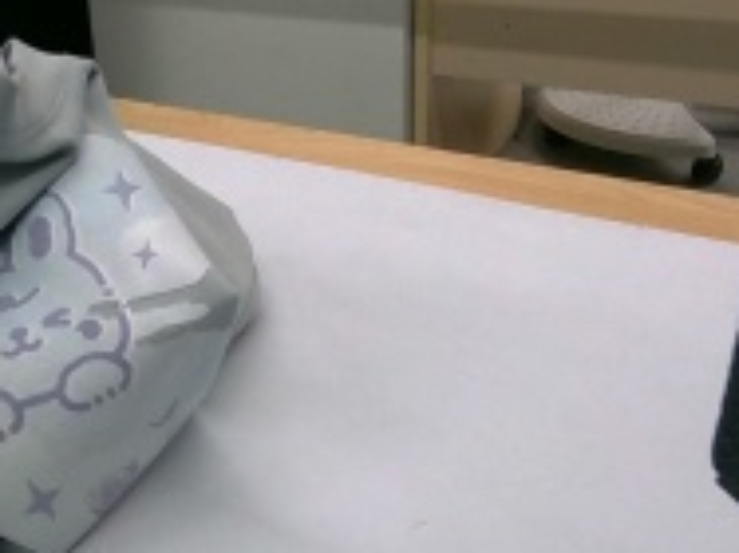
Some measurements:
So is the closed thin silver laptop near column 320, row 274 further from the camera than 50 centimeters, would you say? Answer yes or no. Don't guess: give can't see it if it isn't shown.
can't see it

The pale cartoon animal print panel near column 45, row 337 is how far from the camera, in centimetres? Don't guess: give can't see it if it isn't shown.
22.2

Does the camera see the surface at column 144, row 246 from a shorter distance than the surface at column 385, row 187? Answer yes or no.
Yes.

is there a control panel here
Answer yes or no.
No.

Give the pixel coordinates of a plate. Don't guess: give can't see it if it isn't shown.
can't see it

